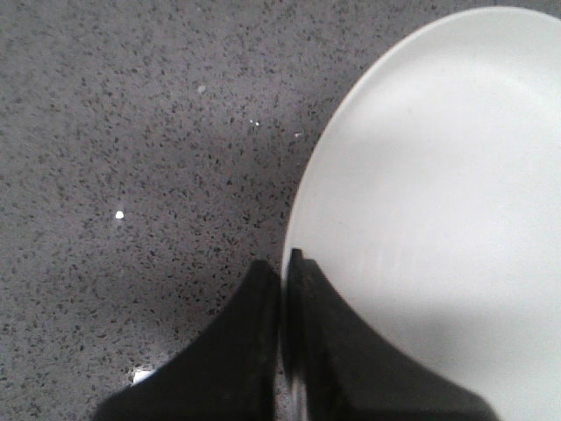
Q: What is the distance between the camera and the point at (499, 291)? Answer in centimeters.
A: The depth is 17.8 centimetres.
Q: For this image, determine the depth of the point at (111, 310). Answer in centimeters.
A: Looks like 21.0 centimetres.
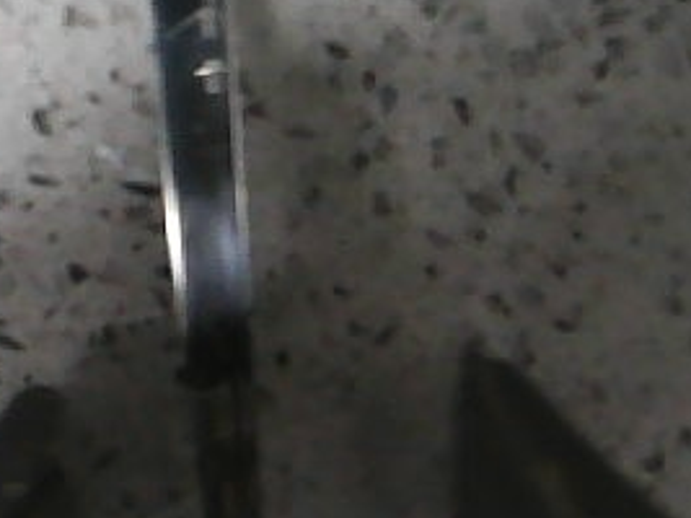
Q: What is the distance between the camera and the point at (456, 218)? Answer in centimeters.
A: The depth is 12.3 centimetres.
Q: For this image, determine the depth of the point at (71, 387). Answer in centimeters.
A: Looks like 12.4 centimetres.
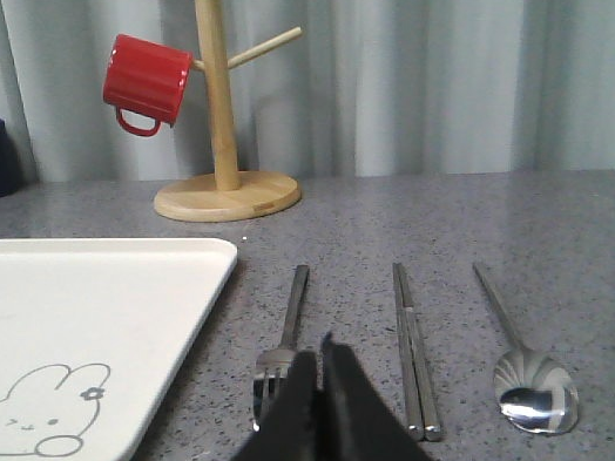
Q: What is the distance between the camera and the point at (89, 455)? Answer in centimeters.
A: The depth is 25.0 centimetres.
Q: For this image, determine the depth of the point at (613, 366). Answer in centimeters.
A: Looks like 29.7 centimetres.
